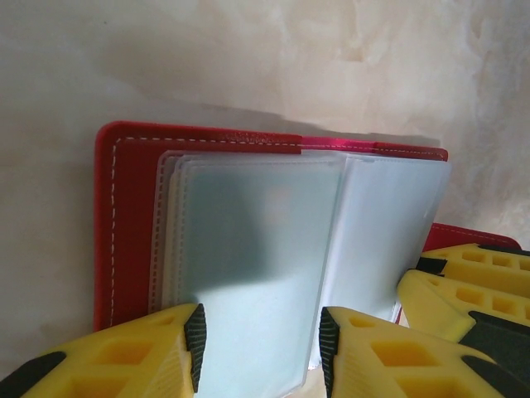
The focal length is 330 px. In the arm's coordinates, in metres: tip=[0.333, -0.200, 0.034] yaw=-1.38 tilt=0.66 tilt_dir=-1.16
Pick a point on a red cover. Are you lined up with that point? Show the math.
Red cover: pixel (129, 148)
Going straight down, the gripper lands at: (242, 303)
Gap right in the picture: about -0.027 m
Gap up in the picture: about 0.049 m
Picture right, in the arm's axes = (cos(yaw), sin(yaw)) = (cos(-1.38), sin(-1.38)) = (0.190, -0.982)
Picture up, in the arm's axes = (-sin(yaw), cos(yaw)) = (0.982, 0.190)
Move = gap right * picture right + gap up * picture up = -0.027 * (0.190, -0.982) + 0.049 * (0.982, 0.190) = (0.043, 0.036) m
Target = tip + move = (0.333, -0.200) + (0.043, 0.036) = (0.376, -0.164) m
Distance to move = sqrt(0.043^2 + 0.036^2) = 0.056 m
Lined up (within 0.02 m)? 0.056 >= 0.02, so no
